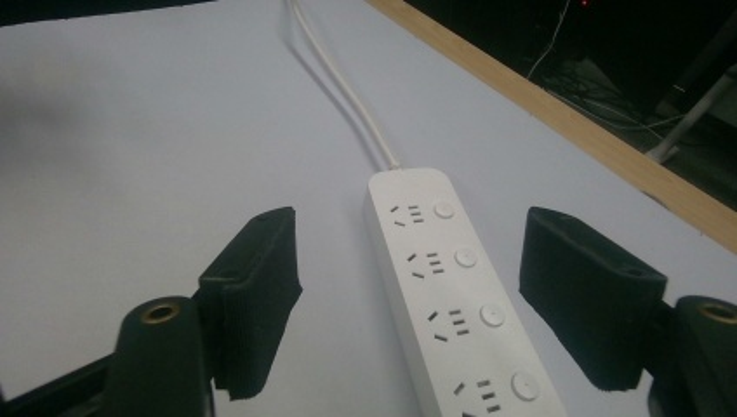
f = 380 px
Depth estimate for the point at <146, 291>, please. I'd say 24.3 centimeters.
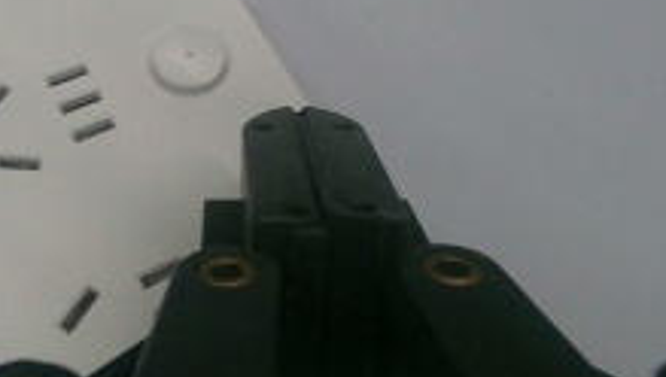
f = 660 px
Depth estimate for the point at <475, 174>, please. I'd say 16.0 centimeters.
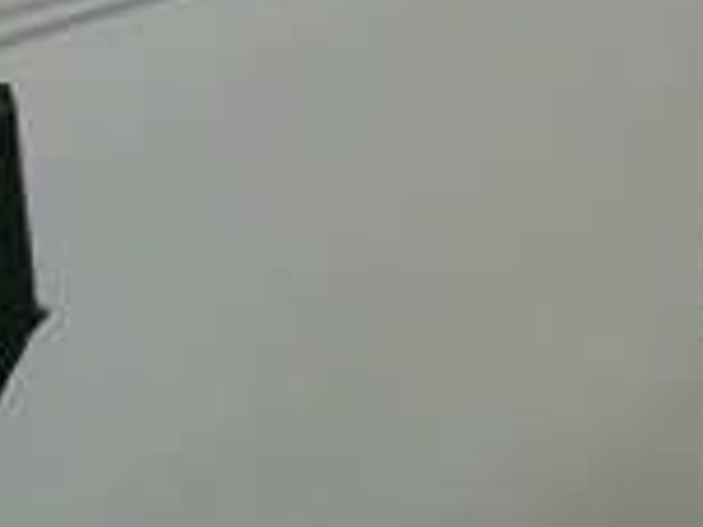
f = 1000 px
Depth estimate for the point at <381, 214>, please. I'd say 24.5 centimeters.
